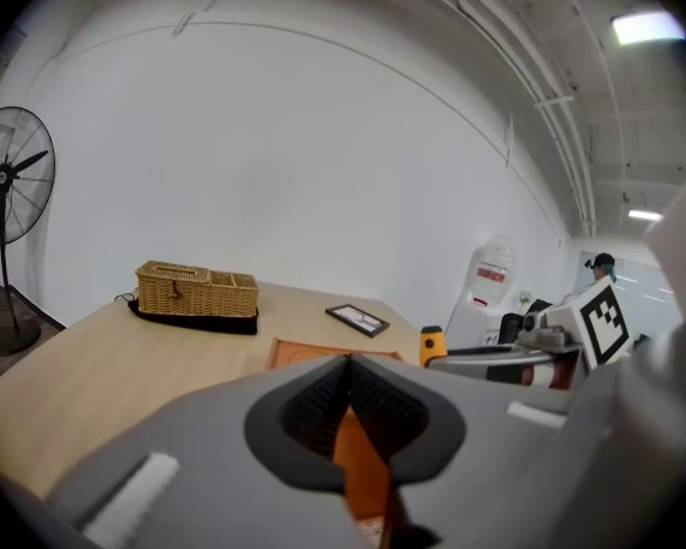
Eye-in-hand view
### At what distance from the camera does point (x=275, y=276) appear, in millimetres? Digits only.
798

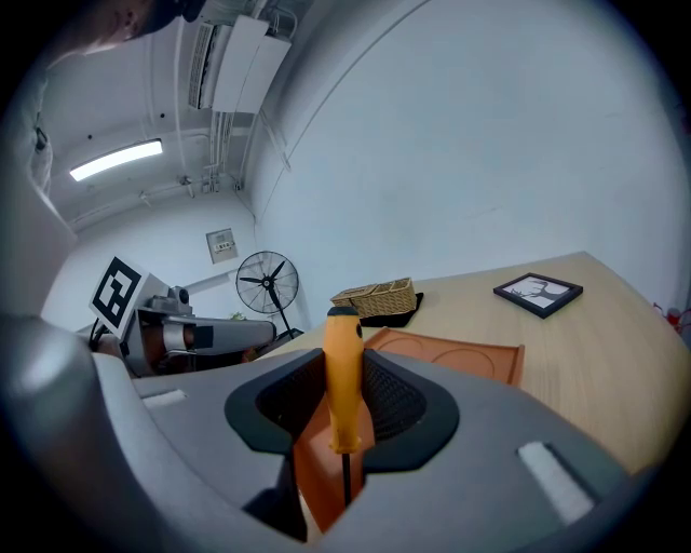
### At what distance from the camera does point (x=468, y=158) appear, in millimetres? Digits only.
469

